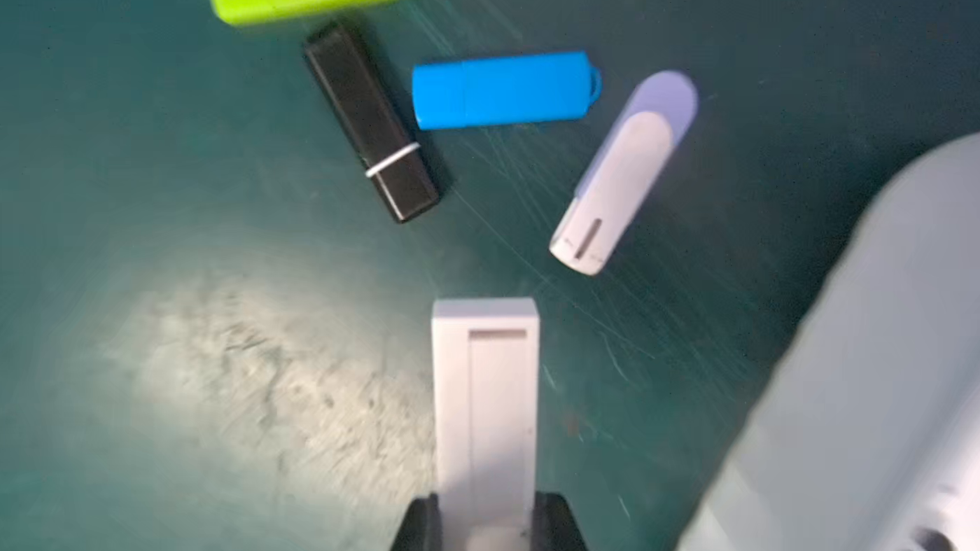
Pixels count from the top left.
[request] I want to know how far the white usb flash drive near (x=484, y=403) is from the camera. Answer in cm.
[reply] 8.2 cm from the camera.
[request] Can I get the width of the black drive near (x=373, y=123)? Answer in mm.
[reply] About 17 mm across.
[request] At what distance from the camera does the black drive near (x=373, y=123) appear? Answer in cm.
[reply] 14.2 cm.
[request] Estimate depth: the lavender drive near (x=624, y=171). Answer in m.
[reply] Roughly 0.143 m from the viewpoint.
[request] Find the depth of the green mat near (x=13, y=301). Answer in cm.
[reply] Looks like 15.7 cm.
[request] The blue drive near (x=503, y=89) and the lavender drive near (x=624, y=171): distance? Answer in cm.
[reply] About 4.3 cm, straight-line.
